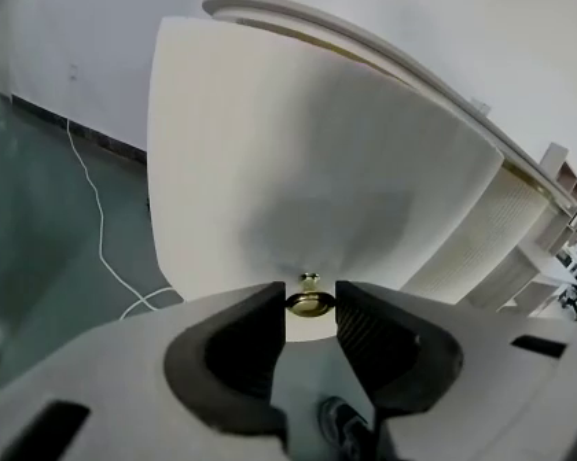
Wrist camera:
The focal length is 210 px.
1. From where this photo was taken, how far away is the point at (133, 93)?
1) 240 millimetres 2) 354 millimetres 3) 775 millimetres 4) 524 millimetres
3
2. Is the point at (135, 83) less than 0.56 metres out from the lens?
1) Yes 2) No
2
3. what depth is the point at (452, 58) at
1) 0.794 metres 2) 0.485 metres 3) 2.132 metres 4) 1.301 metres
2
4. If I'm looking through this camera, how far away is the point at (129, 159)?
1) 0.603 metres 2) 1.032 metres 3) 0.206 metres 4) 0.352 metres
2
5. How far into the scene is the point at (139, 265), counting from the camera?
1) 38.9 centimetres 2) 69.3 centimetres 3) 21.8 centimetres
2
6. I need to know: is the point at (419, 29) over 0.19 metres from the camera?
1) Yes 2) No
1
